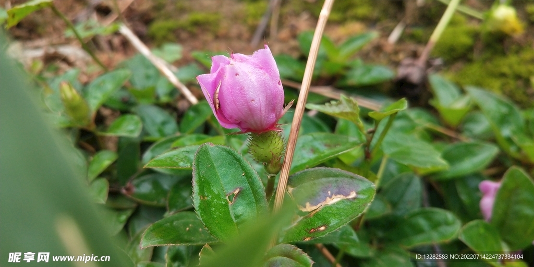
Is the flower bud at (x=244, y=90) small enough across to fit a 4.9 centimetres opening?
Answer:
Yes
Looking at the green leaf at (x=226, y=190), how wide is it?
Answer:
1.8 centimetres
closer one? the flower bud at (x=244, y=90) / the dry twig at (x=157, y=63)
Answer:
The flower bud
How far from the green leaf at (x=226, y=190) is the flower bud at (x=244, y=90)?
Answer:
2.6 centimetres
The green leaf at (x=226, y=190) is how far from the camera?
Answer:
9.9 centimetres
